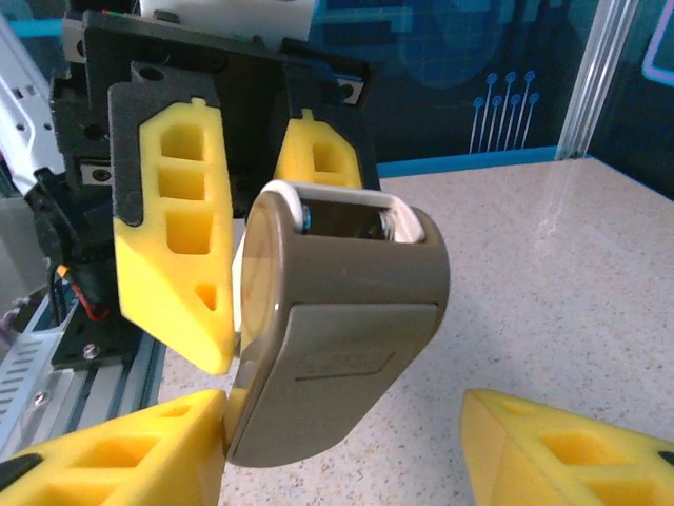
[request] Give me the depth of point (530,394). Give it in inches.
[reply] 13.4 inches.
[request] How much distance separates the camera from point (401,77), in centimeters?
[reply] 68.6 centimeters.
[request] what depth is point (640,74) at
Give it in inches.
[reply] 26.3 inches.
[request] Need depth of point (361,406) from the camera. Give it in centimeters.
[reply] 8.0 centimeters.
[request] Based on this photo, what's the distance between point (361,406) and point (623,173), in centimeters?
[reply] 83.7 centimeters.
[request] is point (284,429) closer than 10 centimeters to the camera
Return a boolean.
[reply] True
